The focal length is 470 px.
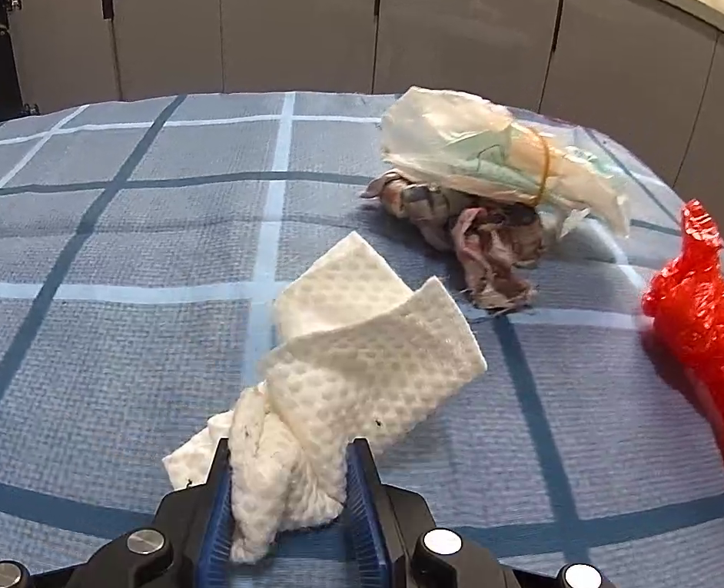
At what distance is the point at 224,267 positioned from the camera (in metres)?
0.21

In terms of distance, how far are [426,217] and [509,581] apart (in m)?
0.18

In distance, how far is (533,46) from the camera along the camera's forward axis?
0.99 metres

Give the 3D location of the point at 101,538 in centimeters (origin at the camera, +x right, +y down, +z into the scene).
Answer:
(-7.4, 7.0, 10.8)

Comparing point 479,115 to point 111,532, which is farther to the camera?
point 479,115

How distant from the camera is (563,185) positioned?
0.21m

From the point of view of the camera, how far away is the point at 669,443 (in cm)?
16.1

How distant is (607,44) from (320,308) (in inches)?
46.43

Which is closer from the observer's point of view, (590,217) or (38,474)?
(38,474)

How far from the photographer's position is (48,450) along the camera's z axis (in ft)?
0.42

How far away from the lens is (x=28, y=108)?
4.497 feet

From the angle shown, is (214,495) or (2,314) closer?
(214,495)

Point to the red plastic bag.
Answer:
[712, 340]

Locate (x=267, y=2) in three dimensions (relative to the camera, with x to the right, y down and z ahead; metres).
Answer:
(-0.215, -0.770, 1.058)

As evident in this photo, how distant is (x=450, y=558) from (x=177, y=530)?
0.05 meters

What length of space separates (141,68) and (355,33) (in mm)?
669

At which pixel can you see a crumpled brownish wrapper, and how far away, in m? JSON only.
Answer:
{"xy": [482, 240], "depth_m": 0.219}

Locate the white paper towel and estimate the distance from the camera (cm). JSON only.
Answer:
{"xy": [351, 363], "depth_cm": 11.6}

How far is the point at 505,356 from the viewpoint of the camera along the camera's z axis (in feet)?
0.62

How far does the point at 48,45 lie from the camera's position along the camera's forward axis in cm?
120.0
